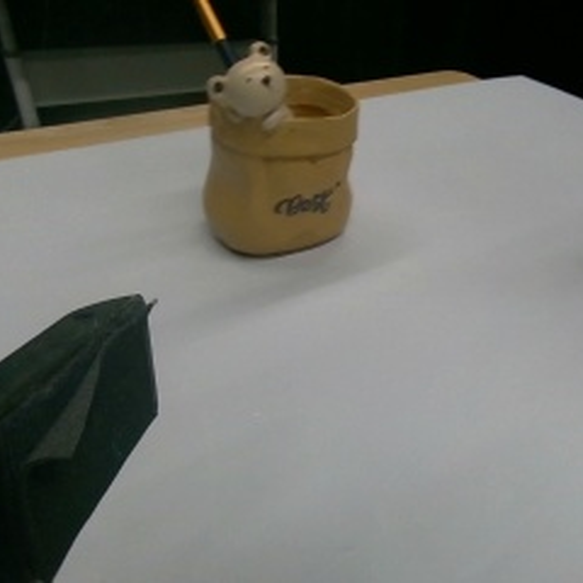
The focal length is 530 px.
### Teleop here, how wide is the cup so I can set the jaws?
Around 71 mm across.

